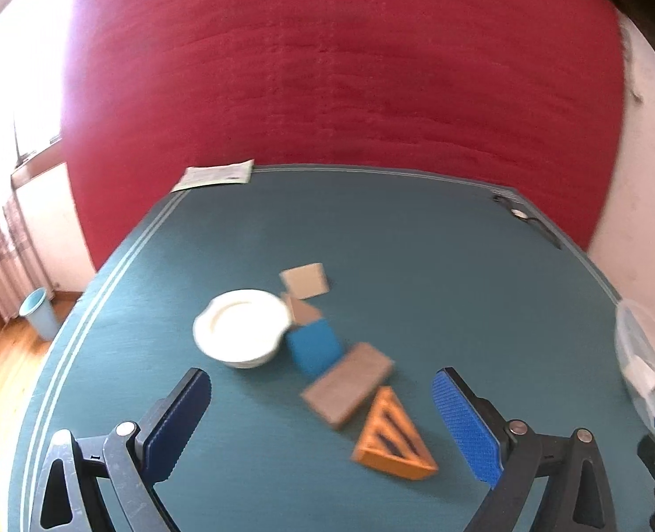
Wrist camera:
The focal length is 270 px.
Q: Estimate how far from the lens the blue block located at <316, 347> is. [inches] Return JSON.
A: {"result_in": 6.9}
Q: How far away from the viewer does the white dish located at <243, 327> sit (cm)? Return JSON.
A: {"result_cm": 18.1}
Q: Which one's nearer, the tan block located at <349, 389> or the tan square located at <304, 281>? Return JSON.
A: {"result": "tan block"}
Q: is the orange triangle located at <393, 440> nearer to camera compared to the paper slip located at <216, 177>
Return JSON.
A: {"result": true}
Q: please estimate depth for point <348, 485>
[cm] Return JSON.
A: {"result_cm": 11.5}
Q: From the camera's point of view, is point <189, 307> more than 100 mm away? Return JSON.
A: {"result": true}
